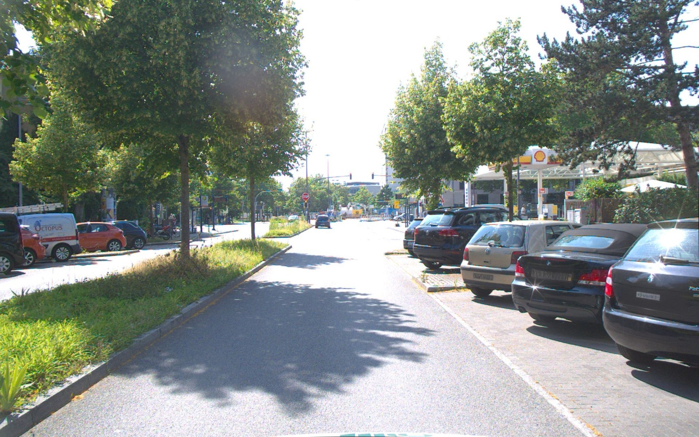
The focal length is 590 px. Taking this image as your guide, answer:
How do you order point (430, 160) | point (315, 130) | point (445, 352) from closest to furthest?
point (445, 352) < point (430, 160) < point (315, 130)

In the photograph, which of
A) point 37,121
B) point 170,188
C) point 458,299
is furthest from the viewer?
point 170,188

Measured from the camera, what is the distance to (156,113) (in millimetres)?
12760

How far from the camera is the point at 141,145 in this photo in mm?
13323

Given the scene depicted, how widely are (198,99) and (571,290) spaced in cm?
822

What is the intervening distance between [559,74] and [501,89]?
139 centimetres

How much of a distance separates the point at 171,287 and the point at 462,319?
5.24 metres

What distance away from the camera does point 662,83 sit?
21.9m

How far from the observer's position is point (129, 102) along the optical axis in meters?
12.3

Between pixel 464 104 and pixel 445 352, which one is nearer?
pixel 445 352

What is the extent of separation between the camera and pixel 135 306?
8548mm

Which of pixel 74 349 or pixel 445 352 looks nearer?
pixel 74 349

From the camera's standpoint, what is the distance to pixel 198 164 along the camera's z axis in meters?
14.6

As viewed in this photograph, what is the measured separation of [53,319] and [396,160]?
1947 centimetres

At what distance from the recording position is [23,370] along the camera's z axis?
15.0 feet

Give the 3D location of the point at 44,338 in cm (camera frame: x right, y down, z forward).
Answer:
(-307, 117, 582)

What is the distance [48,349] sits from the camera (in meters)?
5.34

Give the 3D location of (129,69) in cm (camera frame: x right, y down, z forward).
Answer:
(-450, -277, 1171)

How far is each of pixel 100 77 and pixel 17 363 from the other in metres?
8.46

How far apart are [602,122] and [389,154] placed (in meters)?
9.52

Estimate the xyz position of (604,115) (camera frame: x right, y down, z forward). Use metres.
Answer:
(10.32, -3.92, 24.30)

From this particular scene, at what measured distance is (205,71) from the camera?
12.1 meters

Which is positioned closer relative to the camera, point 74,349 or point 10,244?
point 74,349
